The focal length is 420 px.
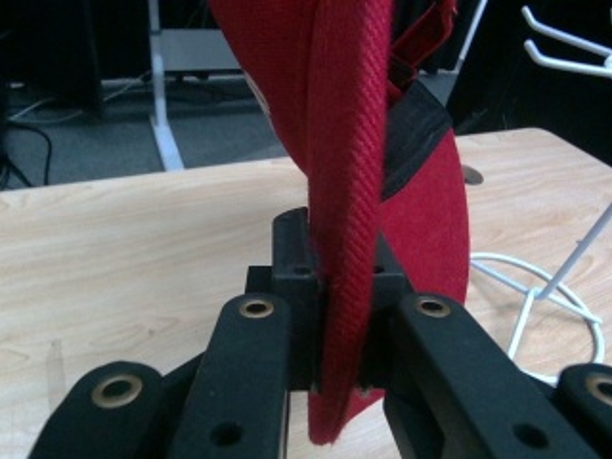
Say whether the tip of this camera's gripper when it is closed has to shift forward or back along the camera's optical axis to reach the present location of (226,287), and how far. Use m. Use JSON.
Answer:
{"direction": "forward", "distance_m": 0.223}

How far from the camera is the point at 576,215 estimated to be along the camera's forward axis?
19.92 inches

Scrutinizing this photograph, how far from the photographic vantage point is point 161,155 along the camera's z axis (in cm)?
151.4

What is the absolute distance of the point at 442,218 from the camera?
0.566ft

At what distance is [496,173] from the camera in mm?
556

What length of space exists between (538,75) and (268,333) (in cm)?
155.5

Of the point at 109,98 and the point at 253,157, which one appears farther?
the point at 109,98

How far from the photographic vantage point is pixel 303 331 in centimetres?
8.4

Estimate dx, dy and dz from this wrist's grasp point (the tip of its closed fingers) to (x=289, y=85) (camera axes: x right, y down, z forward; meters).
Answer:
(-0.008, -0.048, 0.020)

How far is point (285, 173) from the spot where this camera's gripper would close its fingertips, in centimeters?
37.4

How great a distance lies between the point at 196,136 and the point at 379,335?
172.9cm

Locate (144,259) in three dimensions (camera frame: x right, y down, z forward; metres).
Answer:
(-0.137, 0.025, 0.344)

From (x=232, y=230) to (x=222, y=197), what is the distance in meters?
0.05

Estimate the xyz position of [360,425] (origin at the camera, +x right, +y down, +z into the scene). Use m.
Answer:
(0.034, 0.125, 0.267)

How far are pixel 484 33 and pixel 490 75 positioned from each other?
0.14m

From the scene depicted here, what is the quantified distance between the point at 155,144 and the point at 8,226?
1.34 m

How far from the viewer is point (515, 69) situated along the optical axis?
1.40 m

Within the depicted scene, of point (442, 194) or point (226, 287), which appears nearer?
point (442, 194)

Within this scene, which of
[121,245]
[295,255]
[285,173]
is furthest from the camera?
[285,173]

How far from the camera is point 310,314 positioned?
0.08m

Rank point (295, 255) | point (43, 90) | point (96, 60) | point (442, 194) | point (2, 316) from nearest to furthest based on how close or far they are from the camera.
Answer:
point (295, 255)
point (442, 194)
point (2, 316)
point (96, 60)
point (43, 90)

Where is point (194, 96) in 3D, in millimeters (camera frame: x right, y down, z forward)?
(-538, -637, 1960)

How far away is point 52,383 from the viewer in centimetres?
25.2

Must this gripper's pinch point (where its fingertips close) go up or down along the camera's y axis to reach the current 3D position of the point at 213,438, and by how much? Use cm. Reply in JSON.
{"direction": "down", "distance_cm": 2.3}

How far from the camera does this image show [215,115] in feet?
6.09

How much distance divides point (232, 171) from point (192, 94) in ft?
5.54

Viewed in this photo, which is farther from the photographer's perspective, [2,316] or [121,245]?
[121,245]
